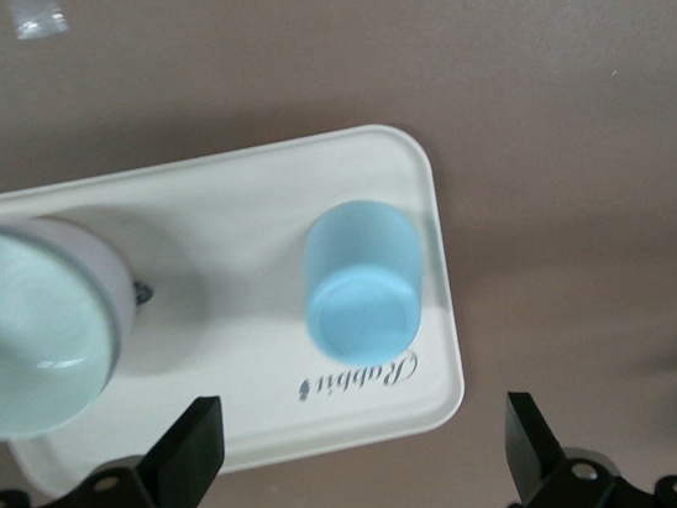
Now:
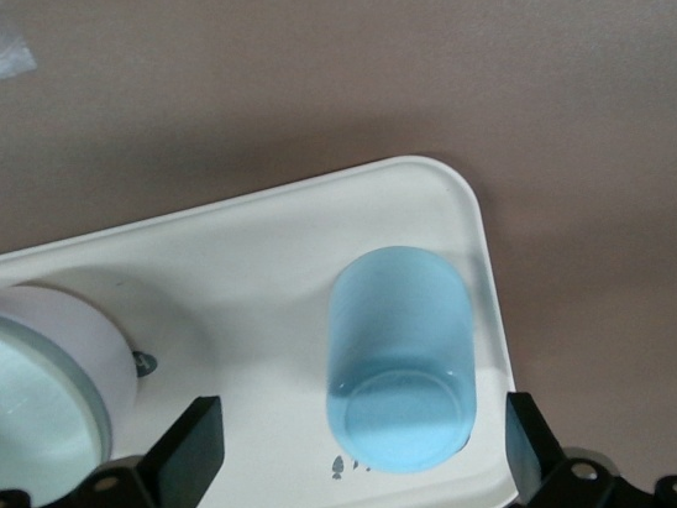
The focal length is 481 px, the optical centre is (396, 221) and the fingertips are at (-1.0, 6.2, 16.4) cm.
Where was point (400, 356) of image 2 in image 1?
[364, 271]
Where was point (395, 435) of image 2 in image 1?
[358, 334]
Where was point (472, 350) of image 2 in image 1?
[420, 287]
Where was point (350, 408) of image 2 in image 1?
[324, 308]
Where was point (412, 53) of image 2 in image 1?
[383, 43]
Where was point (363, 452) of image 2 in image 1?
[332, 346]
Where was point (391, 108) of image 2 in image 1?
[364, 85]
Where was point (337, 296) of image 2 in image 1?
[313, 235]
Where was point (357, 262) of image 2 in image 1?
[330, 211]
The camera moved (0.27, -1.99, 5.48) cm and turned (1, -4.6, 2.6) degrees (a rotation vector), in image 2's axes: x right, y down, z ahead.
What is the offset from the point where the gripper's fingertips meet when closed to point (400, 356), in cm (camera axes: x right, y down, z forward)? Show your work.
Match in image 1: (364, 271)
Lens distortion: small
Corrected for the turn = (364, 271) rotated by (-1, 4.6, -2.6) degrees = (405, 280)
Disparity in y = 280 - 356 = -76 px
Pixels from centre = 280 - 221 = 59 px
Depth = (focal length * move down - pixels from centre * move ahead) / disparity = (481 * (-1.99) - 59 * 5.48) / (-76) = (-957.19 - 323.32) / (-76) = -1280.51 / (-76) = 16.8 cm
Right of the camera = (x - centre x) * depth / focal length = (400 - 396) * 16.8 / 481 = 0.1 cm
Down from the camera = (y - centre y) * depth / focal length = (356 - 221) * 16.8 / 481 = 4.7 cm
Offset = (right, down, depth) - fingertips = (0.1, 4.7, 16.8) - (-1.0, 6.2, 16.4) = (1.1, -1.5, 0.4) cm
Between the fingers? maybe
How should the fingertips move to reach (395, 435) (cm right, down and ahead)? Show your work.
Match in image 1: (358, 334)
Lens distortion: small
Corrected for the turn = (358, 334) rotated by (-1, 4.6, -2.6) degrees = (402, 343)
Disparity in y = 343 - 435 = -92 px
Pixels from centre = 343 - 221 = 122 px
Depth = (focal length * move down - pixels from centre * move ahead) / disparity = (481 * (-1.99) - 122 * 5.48) / (-92) = (-957.19 - 668.56) / (-92) = -1625.75 / (-92) = 17.7 cm
Right of the camera = (x - centre x) * depth / focal length = (395 - 396) * 17.7 / 481 = 0.0 cm
Down from the camera = (y - centre y) * depth / focal length = (435 - 221) * 17.7 / 481 = 7.9 cm
Offset = (right, down, depth) - fingertips = (0.0, 7.9, 17.7) - (-1.0, 6.2, 16.4) = (1.0, 1.7, 1.3) cm
Between the fingers? no
